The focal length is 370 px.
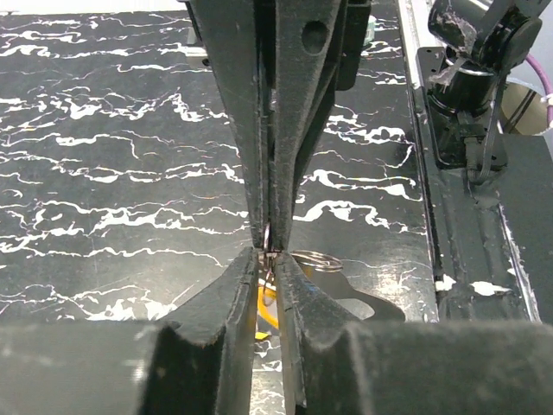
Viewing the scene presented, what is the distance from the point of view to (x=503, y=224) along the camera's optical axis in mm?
351

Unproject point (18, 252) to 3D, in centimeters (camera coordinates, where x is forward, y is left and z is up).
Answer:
(37.0, 26.0, -4.6)

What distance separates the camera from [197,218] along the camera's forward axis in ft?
1.240

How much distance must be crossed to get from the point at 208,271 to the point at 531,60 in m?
0.451

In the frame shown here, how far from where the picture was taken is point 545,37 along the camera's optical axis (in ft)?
1.640

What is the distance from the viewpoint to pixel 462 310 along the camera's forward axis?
31.3cm

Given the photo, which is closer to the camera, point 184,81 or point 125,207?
point 125,207

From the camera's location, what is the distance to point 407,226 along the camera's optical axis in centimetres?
35.7

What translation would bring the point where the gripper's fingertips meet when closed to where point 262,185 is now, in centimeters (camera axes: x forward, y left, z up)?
(-1.3, 0.1, 2.7)

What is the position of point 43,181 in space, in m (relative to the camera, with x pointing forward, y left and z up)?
(0.421, 0.266, 0.030)

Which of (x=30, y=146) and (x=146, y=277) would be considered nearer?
(x=146, y=277)

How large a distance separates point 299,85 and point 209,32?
0.103ft

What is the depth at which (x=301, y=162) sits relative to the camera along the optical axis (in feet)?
0.512

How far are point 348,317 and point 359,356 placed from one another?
0.167ft

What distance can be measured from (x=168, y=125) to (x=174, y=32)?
0.672 ft

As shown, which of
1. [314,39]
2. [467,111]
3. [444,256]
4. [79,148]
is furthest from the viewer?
[79,148]

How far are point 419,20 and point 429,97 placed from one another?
0.597 feet

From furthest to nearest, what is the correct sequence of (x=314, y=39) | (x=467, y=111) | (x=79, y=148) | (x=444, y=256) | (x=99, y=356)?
(x=79, y=148), (x=467, y=111), (x=444, y=256), (x=314, y=39), (x=99, y=356)

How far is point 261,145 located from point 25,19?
2.345 ft

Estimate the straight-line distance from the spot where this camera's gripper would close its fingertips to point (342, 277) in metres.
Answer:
0.197

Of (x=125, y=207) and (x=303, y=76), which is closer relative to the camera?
(x=303, y=76)

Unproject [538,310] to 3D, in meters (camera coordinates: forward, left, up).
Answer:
(0.304, -0.214, -0.084)

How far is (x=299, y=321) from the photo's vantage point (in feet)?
0.253

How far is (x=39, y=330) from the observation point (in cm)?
3.3

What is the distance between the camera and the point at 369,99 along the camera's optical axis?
0.457 m

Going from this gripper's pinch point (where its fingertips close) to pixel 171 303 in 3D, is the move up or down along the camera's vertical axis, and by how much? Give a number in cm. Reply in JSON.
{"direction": "down", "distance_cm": 6.6}

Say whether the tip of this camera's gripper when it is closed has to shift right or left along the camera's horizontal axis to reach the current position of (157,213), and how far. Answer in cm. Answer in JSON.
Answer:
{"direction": "left", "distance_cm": 11.8}
